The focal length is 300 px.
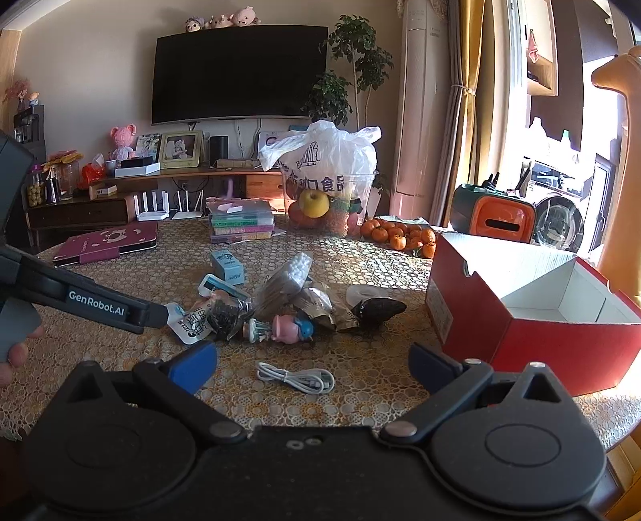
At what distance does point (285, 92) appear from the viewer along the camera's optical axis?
1.647 metres

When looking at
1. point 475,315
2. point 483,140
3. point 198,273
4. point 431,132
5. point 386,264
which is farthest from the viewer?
point 431,132

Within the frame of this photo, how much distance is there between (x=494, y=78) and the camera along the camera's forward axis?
44.36 inches

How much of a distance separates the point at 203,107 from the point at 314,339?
193.3 cm

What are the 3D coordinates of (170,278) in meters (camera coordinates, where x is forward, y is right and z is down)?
(0.441, -0.233, 0.007)

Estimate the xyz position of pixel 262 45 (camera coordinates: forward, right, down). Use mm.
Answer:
(1479, -334, -1459)

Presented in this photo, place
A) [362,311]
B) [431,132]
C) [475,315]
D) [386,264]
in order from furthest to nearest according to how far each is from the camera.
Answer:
[431,132] > [386,264] > [362,311] > [475,315]

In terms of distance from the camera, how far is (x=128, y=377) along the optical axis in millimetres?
76

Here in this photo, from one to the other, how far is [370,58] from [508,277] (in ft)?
5.443

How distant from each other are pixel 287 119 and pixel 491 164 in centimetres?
132.2

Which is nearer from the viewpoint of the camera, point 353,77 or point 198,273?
point 198,273

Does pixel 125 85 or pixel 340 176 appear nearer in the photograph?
pixel 340 176

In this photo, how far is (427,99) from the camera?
1.398m

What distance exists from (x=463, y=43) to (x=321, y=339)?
66.70 inches

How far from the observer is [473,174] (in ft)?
4.735

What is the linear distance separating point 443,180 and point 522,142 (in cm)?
55.9

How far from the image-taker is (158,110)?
163.6cm

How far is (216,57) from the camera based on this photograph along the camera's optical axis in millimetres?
1496

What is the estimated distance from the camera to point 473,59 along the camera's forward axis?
3.675 ft

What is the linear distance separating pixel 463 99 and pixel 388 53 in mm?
548

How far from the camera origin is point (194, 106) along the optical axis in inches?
65.27

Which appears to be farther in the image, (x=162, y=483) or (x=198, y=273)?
(x=198, y=273)

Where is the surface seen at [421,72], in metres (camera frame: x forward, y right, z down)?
(1.342, 0.607, -1.146)
